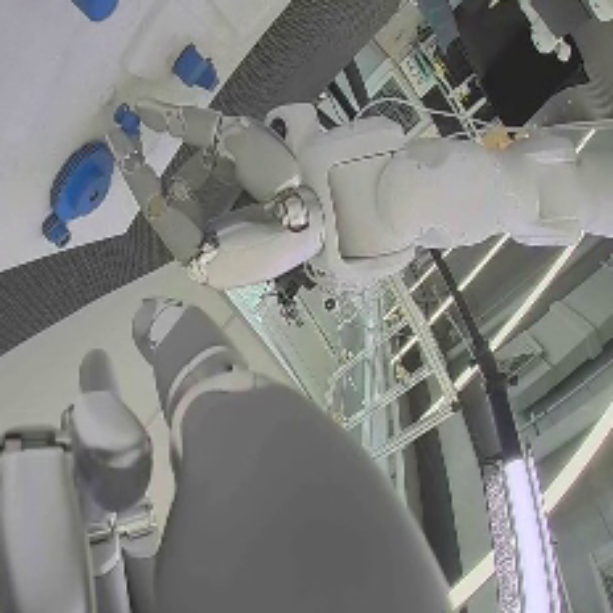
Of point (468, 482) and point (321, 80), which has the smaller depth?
Point (321, 80) is the nearer one.
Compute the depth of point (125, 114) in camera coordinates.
About 0.24 metres from the camera.
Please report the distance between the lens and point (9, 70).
Maybe 0.13 metres.
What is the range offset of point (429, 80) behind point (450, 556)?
It's 1.07 metres deeper.
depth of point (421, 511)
2.33 metres.
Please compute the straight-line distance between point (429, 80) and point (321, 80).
I get 2.97 metres.
